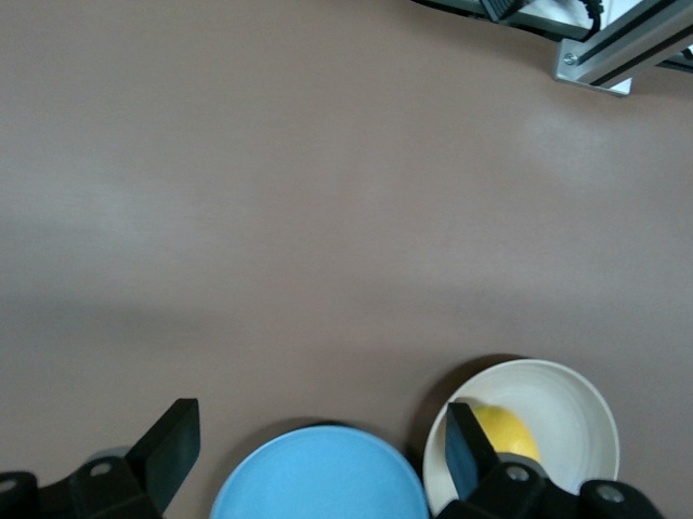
Input: What up/down adjustment of the end effector, in its own frame, centers it on the lemon (centimeters)?
Output: Target offset 11.3 cm down.
Input: Range to the lemon (centimeters)?
Output: It's roughly 38.2 cm from the lens.
Input: What's the lateral misalignment of the lemon relative to the jaws (centimeters)?
Output: Probably 15.6 cm right.
